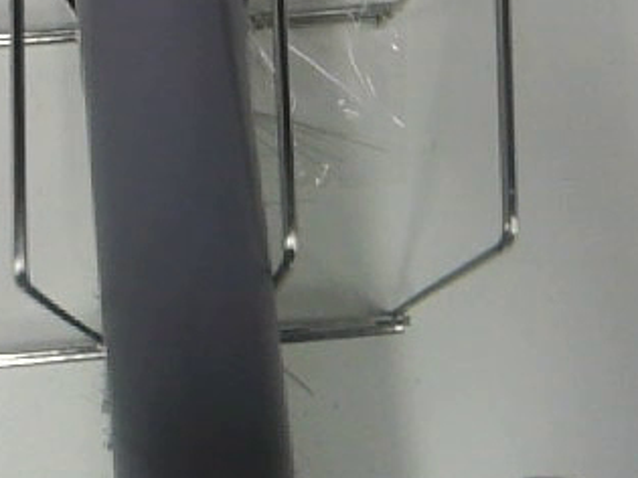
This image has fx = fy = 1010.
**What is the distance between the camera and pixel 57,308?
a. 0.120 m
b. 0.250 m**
b. 0.250 m

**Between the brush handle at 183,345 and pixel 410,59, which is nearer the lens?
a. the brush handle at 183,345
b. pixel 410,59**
a. the brush handle at 183,345

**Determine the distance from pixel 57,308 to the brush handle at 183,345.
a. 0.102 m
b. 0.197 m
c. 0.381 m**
a. 0.102 m

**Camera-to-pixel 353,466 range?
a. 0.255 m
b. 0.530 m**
a. 0.255 m

